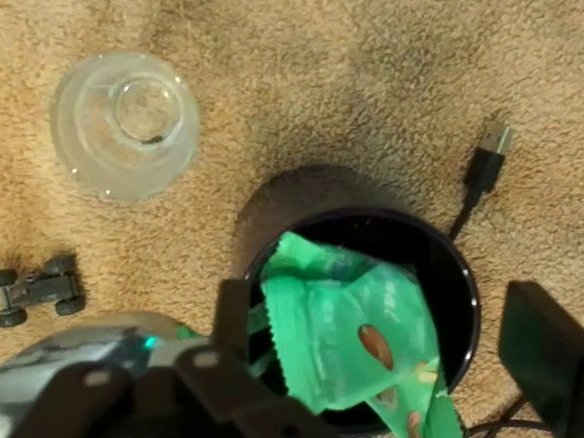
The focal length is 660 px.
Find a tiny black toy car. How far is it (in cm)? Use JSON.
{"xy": [36, 288], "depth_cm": 29.3}
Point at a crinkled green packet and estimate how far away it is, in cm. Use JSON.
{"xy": [357, 325], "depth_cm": 19.1}
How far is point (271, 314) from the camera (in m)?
0.199
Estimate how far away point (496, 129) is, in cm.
29.2
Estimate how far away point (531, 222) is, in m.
0.308
